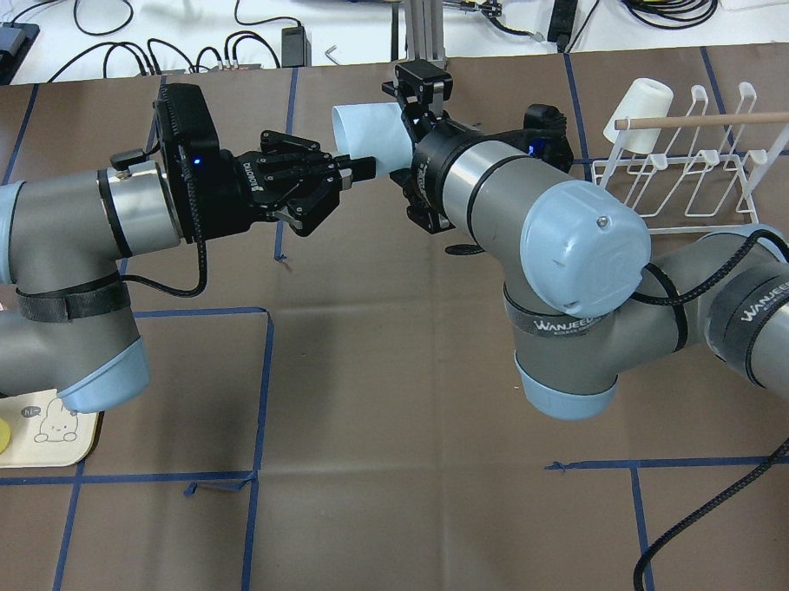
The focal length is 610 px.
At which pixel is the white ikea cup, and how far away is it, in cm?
(646, 98), 81.9 cm
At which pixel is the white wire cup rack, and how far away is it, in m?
(706, 174), 0.950 m
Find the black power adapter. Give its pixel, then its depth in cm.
(295, 46), 120.9 cm
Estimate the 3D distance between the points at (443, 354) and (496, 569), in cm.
28.5
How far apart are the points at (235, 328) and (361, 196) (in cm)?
28.6
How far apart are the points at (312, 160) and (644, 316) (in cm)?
32.2
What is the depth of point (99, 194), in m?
0.476
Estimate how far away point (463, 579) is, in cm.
73.0
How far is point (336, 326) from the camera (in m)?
0.874
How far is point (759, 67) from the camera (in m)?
1.037
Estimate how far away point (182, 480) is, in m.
0.799
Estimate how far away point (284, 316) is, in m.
0.893
